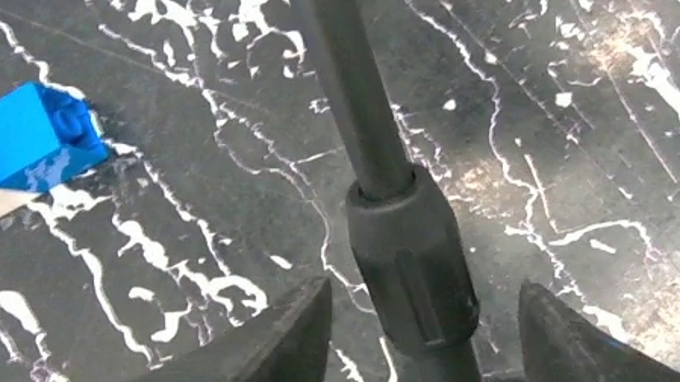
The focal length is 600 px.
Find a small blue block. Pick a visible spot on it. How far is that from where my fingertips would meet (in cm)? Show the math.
Where the fingertips would meet: pixel (423, 294), depth ~ 14.9 cm
Small blue block: pixel (34, 140), depth ~ 24.8 cm
Forward = object depth - fingertip depth = 24.8 - 14.9 = 9.9 cm
Right of the fingertips ~ -16.6 cm
Down from the fingertips ~ -5.3 cm
Straight-line distance = sqrt(forward**2 + right**2 + down**2) = sqrt(9.9**2 + (-16.6)**2 + (-5.3)**2) = 20.0 cm
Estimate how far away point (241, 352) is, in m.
0.09
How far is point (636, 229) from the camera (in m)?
0.25
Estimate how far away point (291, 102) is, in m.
0.27
